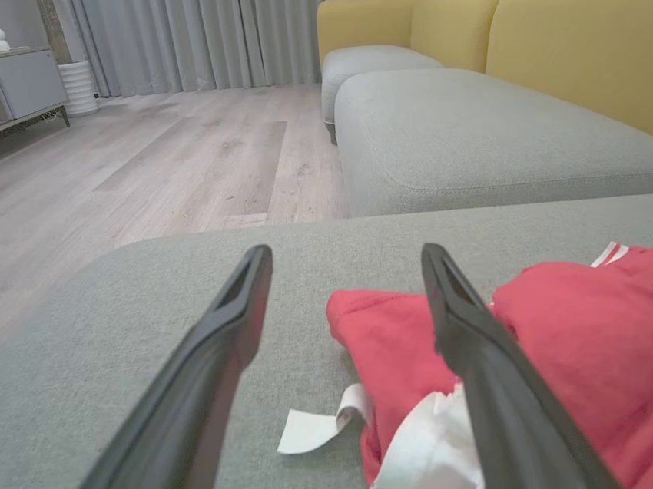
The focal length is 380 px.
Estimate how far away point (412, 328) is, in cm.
20.9
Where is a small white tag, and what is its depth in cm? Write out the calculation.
Position in the image: (307, 431)
Edge pixels: (280, 438), (370, 403)
Apparent size = sqrt((370 - 280)^2 + (438 - 403)^2) = 97 px
True size ≈ 5.2 cm
Depth = focal length * true size / apparent size = 380 * 5.2 / 97 = 20.4 cm
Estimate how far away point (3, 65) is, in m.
1.906
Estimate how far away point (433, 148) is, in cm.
64.4
